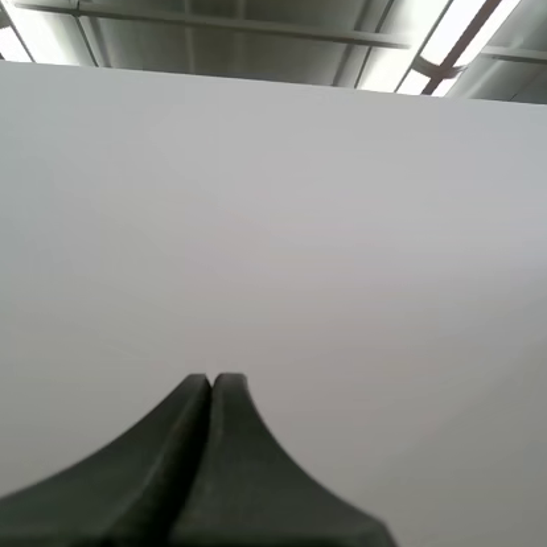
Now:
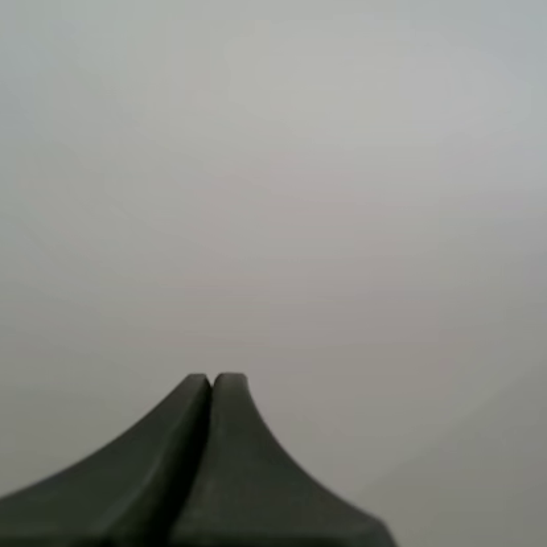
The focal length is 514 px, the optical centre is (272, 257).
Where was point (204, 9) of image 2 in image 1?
[214, 134]
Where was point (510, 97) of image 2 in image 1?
[438, 190]
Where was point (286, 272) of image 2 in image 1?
[276, 323]
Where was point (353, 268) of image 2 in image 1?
[328, 319]
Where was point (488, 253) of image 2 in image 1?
[431, 306]
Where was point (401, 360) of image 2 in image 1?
[369, 392]
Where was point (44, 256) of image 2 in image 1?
[93, 312]
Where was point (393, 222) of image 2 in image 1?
[357, 284]
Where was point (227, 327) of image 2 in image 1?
[232, 366]
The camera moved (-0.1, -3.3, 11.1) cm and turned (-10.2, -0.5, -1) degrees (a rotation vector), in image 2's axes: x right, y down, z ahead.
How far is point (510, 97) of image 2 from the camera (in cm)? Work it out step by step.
In image 1: (438, 190)
Lens distortion: small
With the camera's turn undone = (438, 190) rotated by (10.2, 0.5, 1) degrees = (452, 96)
Disparity in x = 452 - 510 = -58 px
Pixels from centre = 452 - 272 = 180 px
Depth = (focal length * move right - pixels from centre * move ahead) / disparity = (514 * (-0.1) - 180 * 11.1) / (-58) = (-51.4 - 1998) / (-58) = -2049.4 / (-58) = 35.3 cm
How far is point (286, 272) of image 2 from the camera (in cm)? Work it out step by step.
In image 1: (276, 323)
Lens distortion: small
With the camera's turn undone = (276, 323) rotated by (10.2, 0.5, 1) degrees = (280, 231)
Disparity in y = 231 - 272 = -41 px
Pixels from centre = 231 - 257 = -26 px
Depth = (focal length * move down - pixels from centre * move ahead) / disparity = (514 * (-3.3) - (-26) * 11.1) / (-41) = (-1696.2 - (-288.6)) / (-41) = -1407.6 / (-41) = 34.3 cm
